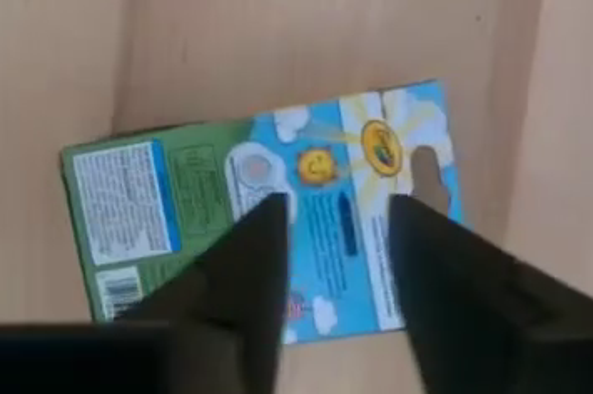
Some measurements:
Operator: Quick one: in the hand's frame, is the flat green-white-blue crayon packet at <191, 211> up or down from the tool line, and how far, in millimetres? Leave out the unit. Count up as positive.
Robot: -21
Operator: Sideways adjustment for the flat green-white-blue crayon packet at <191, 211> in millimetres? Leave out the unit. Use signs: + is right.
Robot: -39
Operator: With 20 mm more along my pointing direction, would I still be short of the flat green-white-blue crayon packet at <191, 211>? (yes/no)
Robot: Yes.
